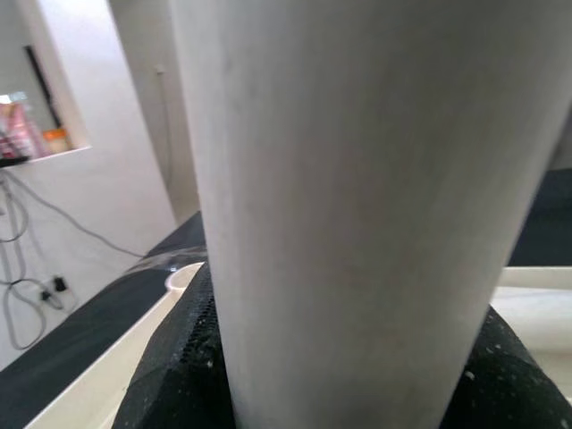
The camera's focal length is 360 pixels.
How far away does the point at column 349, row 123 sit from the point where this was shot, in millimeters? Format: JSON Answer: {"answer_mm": 45}
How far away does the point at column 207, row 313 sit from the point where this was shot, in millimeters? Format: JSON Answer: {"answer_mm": 67}
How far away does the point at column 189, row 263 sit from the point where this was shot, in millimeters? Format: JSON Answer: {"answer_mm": 466}
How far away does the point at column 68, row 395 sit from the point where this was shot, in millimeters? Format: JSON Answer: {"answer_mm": 250}
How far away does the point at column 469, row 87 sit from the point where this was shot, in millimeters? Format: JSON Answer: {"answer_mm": 43}
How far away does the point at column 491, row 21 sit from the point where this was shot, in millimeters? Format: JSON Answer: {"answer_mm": 40}
